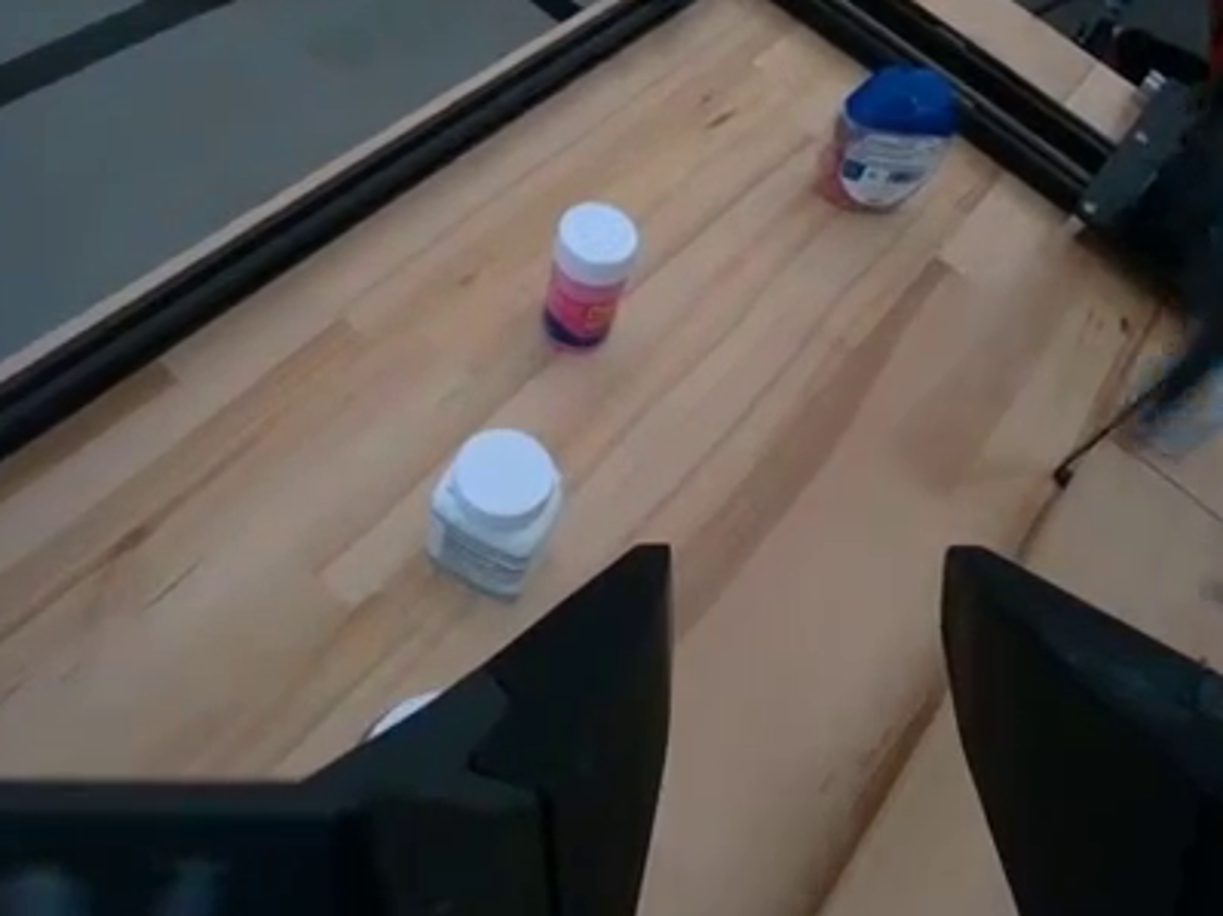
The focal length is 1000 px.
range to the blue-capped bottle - 583 mm
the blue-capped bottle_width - 68 mm
